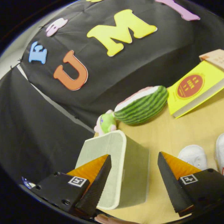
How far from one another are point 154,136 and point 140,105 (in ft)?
0.538

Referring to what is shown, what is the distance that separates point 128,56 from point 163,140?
1.768 ft

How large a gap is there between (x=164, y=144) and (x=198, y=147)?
0.426 ft

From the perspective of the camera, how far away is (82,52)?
0.532 m

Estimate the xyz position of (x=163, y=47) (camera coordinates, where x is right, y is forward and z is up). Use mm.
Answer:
(260, 389, 425)

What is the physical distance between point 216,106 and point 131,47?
553 mm

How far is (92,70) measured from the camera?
620 millimetres

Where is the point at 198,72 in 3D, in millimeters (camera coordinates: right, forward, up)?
(341, 260, 194)

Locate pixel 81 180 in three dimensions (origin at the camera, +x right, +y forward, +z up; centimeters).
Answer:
(-3.3, 6.8, -7.0)

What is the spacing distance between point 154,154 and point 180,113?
8.26 inches

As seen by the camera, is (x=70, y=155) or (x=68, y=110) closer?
(x=70, y=155)

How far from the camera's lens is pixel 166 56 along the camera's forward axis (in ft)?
1.390

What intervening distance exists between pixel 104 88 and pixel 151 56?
1.314 ft

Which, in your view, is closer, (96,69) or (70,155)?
(96,69)

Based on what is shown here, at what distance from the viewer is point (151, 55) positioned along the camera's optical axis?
0.452 metres

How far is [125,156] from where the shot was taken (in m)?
0.215

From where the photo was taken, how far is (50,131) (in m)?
0.817

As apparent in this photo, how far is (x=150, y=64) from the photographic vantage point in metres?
0.492

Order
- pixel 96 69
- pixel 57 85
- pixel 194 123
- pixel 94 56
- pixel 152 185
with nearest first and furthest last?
pixel 152 185, pixel 194 123, pixel 94 56, pixel 96 69, pixel 57 85

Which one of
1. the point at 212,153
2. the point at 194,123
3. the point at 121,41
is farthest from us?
the point at 121,41

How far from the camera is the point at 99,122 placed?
58.4 centimetres

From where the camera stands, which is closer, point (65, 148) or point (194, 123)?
point (194, 123)

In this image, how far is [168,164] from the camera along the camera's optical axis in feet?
0.291
